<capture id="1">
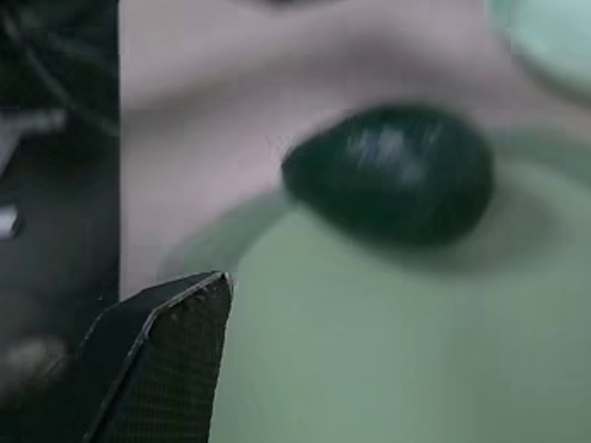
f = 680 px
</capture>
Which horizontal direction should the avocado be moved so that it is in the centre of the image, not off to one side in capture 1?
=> left
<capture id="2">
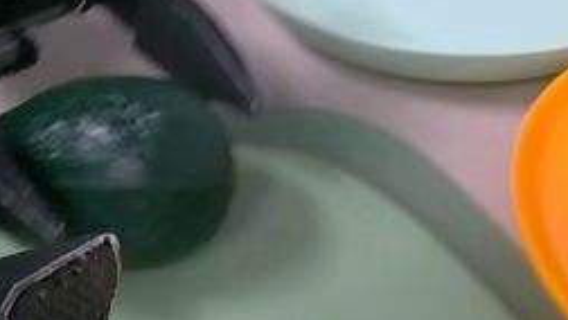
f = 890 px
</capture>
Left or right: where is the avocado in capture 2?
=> left
